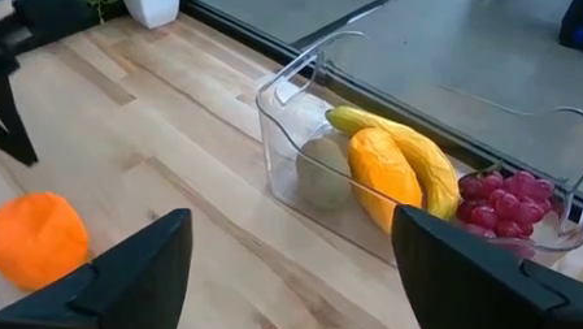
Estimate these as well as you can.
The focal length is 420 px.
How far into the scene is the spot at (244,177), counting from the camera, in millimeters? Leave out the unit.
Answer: 432
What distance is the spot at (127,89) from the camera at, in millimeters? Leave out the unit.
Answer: 523
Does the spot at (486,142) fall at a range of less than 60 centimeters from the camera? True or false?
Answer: True.
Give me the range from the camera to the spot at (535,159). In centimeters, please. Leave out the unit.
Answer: 46.3
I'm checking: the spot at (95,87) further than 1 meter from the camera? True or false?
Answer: False.
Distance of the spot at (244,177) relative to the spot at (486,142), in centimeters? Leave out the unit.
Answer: 26.5
